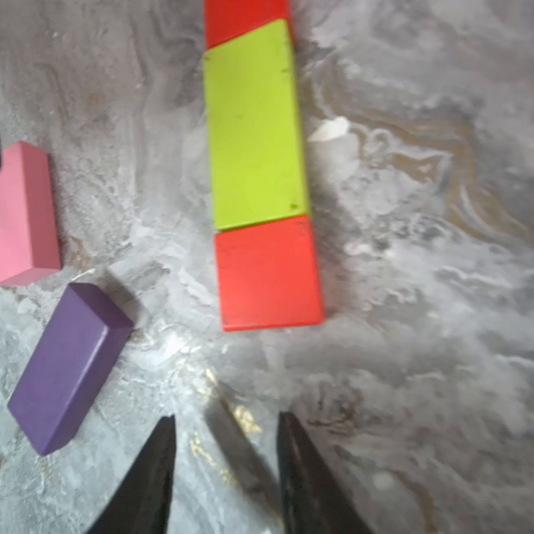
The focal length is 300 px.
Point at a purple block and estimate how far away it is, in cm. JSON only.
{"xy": [87, 332], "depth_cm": 11.5}
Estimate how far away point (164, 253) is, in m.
0.122
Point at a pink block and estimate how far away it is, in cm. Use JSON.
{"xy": [25, 247], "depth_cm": 13.3}
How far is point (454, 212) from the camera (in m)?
0.085
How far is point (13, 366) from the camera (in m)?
0.152
